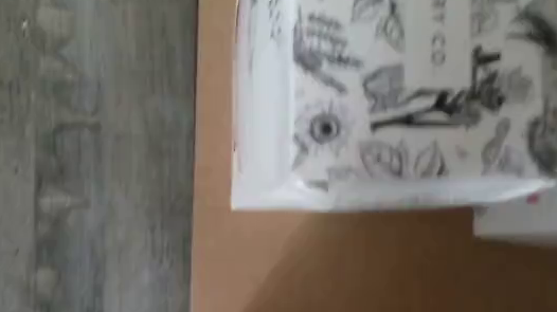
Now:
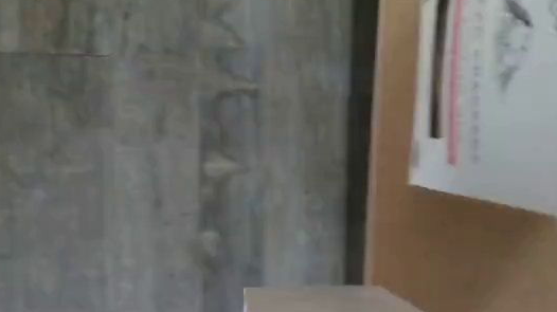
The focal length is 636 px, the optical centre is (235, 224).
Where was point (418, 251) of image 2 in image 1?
[244, 279]
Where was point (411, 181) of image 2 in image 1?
[232, 205]
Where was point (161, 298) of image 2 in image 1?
out of view
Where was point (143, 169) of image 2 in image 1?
out of view
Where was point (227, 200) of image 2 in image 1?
[64, 237]
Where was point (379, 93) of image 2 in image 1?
[198, 115]
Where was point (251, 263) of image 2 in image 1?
[90, 306]
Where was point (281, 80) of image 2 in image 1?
[122, 114]
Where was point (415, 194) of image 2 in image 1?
[238, 218]
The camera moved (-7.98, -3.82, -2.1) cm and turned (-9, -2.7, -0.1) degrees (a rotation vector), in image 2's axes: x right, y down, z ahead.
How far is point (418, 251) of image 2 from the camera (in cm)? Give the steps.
In image 1: (244, 279)
Lens distortion: small
Without the rotation = (244, 279) rotated by (9, 2.7, 0.1) degrees = (274, 179)
Disparity in x = 274 − 418 = -144 px
Pixels from centre = 274 − 235 = 39 px
Depth = (focal length × move right − pixels from centre × move ahead) / disparity = (636 × (-7.98) − 39 × (-2.1)) / (-144) = (-5075.28 − (-81.9)) / (-144) = -4993.38 / (-144) = 34.7 cm
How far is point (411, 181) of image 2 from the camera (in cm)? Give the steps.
In image 1: (232, 205)
Lens distortion: small
Without the rotation = (232, 205) rotated by (9, 2.7, 0.1) degrees = (262, 104)
Disparity in x = 262 − 411 = -149 px
Pixels from centre = 262 − 235 = 27 px
Depth = (focal length × move right − pixels from centre × move ahead) / disparity = (636 × (-7.98) − 27 × (-2.1)) / (-149) = (-5075.28 − (-56.7)) / (-149) = -5018.58 / (-149) = 33.7 cm
